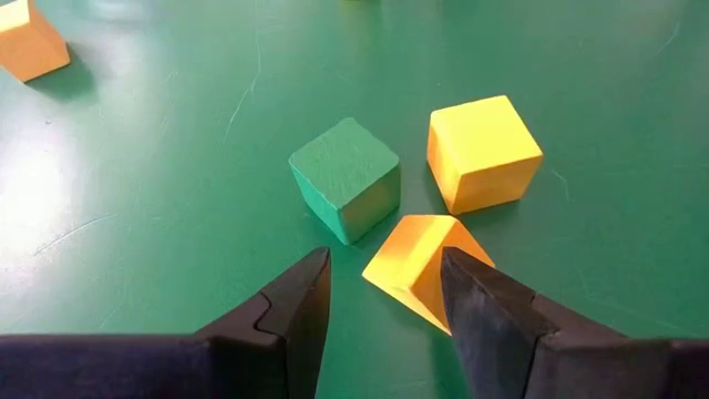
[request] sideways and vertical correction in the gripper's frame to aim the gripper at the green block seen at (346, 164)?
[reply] left 1.4cm, up 2.6cm
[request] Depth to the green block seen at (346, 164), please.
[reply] about 12.4cm
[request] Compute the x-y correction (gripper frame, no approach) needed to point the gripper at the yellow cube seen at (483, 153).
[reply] right 3.2cm, up 3.0cm
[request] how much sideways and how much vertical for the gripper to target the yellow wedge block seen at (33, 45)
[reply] left 20.4cm, up 7.1cm
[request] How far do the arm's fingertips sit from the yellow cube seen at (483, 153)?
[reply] about 5.0cm
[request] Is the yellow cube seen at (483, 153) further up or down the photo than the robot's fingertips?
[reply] up
